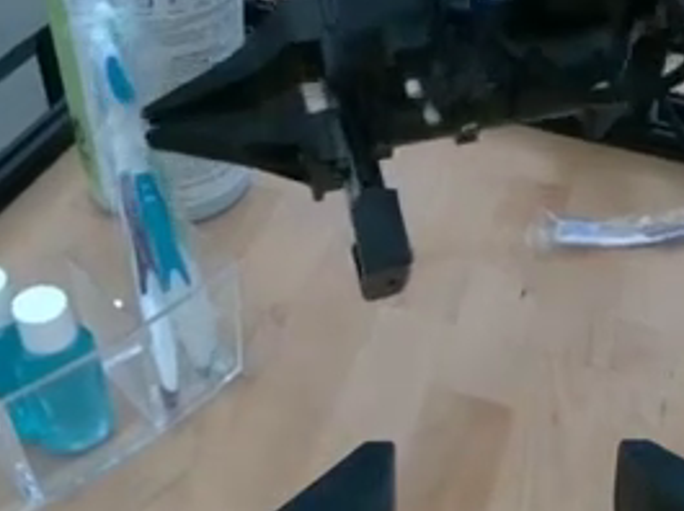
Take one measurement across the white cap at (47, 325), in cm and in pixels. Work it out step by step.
Real span: about 2.9 cm
Opposite edges: (32, 286), (57, 351)
Span in the image = sqrt((57 - 32)^2 + (351 - 286)^2) = 70 px
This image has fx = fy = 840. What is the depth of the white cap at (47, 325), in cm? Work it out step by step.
Depth = focal length * real span / span in the image = 840 * 2.9 / 70 = 34.8 cm
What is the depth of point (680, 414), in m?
0.46
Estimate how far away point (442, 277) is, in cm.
52.5
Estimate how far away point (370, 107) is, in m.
0.34
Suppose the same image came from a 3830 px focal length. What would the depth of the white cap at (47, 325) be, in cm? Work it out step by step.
Depth = focal length * real span / span in the image = 3830 * 2.9 / 70 = 158.7 cm
